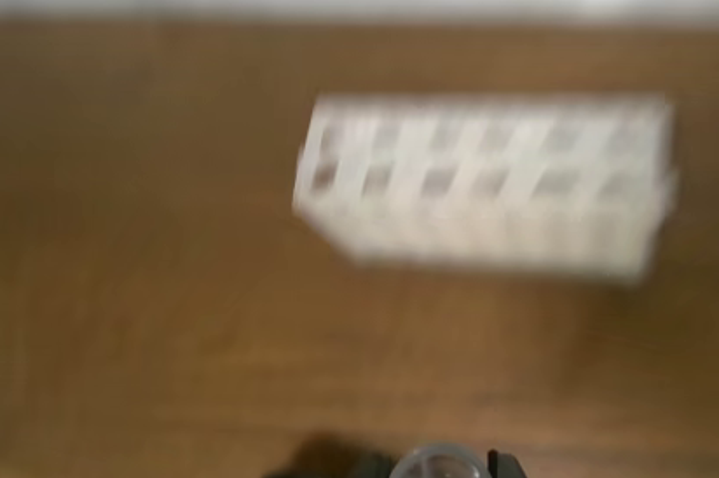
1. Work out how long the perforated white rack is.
0.181m
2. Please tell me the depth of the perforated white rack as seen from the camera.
0.268m
